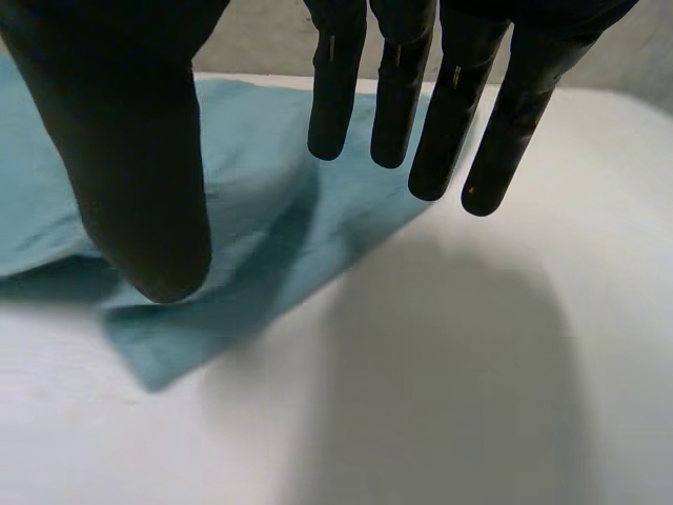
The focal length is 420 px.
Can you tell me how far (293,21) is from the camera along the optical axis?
603 mm

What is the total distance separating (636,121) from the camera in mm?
434

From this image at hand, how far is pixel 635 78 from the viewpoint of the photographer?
56.2 centimetres

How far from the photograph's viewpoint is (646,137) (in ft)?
1.28

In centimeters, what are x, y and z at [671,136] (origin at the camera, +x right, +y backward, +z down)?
(32.0, -38.8, -10.7)

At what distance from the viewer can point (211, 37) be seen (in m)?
0.64

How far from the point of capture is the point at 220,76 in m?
0.64

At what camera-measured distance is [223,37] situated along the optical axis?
24.89 inches

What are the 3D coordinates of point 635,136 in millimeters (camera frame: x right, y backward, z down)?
(289, -392, -108)

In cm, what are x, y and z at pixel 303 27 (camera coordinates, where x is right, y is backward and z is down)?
(-4.3, -60.5, -32.5)

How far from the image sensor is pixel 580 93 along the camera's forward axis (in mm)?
550

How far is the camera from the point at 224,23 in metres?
0.62
